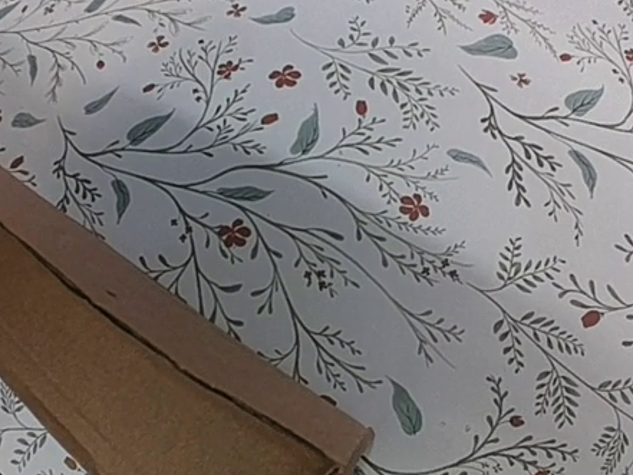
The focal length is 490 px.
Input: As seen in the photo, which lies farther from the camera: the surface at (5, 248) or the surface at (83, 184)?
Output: The surface at (83, 184)
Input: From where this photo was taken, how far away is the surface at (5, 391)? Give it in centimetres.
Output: 22.6 cm
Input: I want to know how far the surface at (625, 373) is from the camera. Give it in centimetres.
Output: 19.5 cm
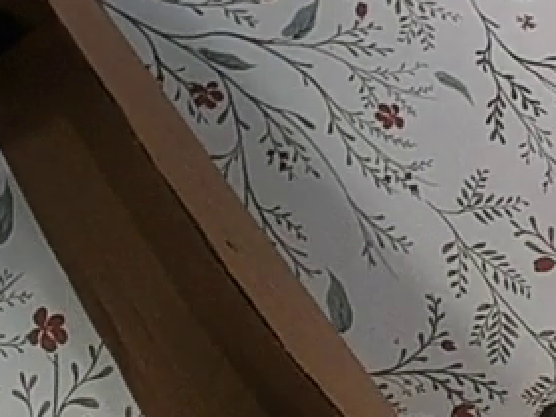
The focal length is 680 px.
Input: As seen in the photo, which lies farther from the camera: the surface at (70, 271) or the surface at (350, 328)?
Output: The surface at (350, 328)
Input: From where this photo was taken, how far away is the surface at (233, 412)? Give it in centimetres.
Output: 19.4 cm
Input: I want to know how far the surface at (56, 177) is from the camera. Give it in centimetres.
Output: 20.5 cm
